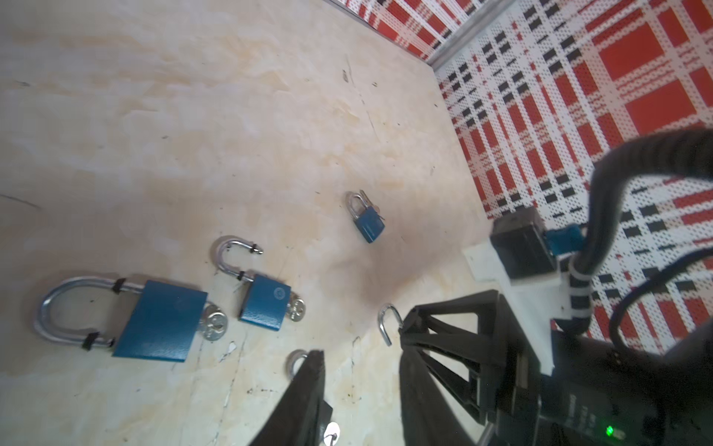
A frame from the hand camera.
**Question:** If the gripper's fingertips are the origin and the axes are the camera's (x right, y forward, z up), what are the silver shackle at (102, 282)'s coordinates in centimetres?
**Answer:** (-16.1, 6.2, 1.5)

